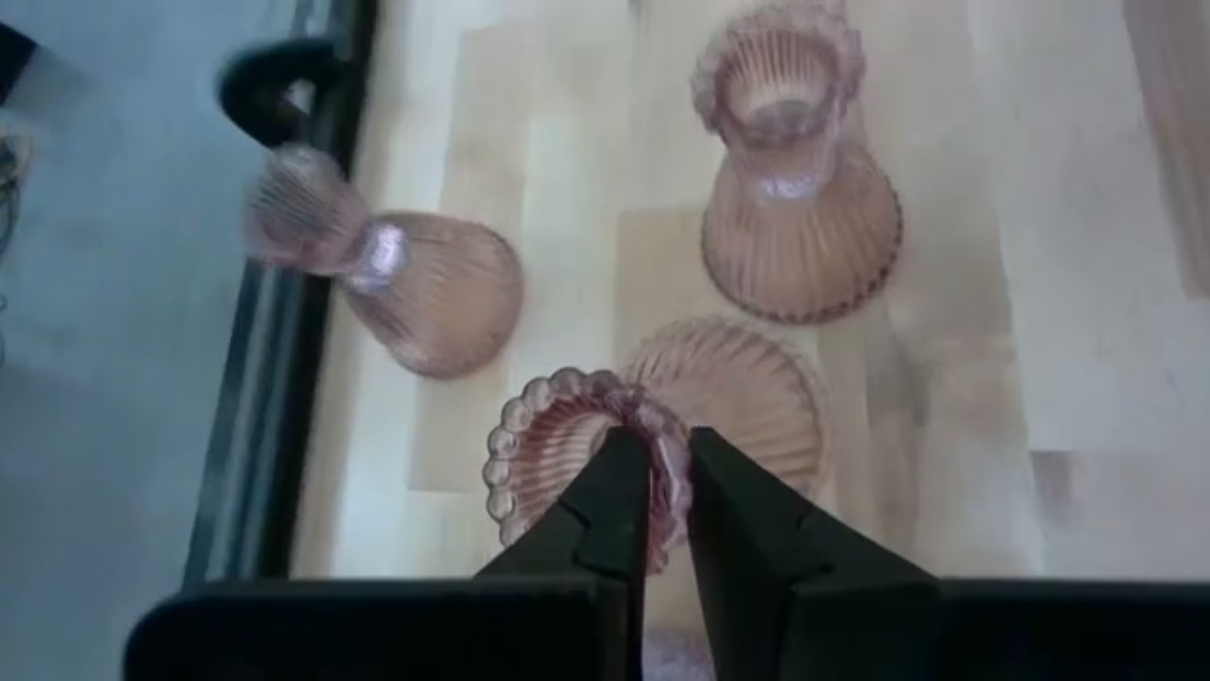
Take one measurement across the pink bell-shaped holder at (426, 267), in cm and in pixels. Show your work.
Real size: about 10.3 cm
Opposite edges: (250, 199), (511, 329)
Size in the image = sqrt((511 - 250)^2 + (329 - 199)^2) = 292 px
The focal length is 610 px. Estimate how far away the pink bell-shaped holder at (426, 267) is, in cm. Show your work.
Distance = focal length * real size / size in the image = 610 * 10.3 / 292 = 21.5 cm
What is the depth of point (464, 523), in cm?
23.5
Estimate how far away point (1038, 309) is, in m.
0.19
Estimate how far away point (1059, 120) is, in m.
0.20
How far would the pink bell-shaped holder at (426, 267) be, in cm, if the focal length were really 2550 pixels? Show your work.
Distance = focal length * real size / size in the image = 2550 * 10.3 / 292 = 89.9 cm
